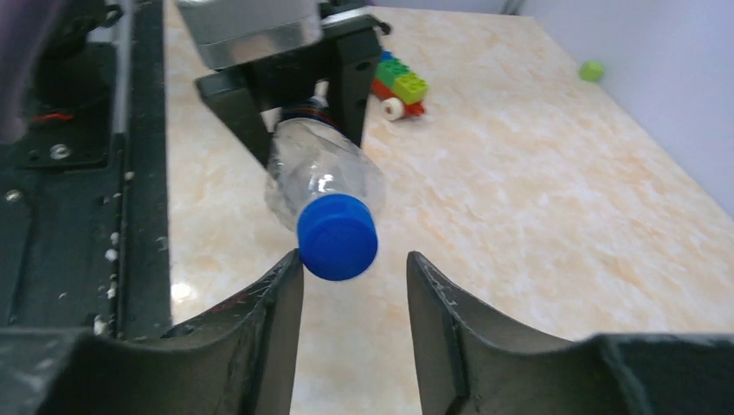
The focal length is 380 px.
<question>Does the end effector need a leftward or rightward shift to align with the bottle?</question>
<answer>left</answer>
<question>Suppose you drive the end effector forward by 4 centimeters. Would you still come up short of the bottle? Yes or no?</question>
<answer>no</answer>
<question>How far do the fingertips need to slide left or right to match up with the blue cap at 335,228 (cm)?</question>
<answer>left by 0.7 centimeters</answer>
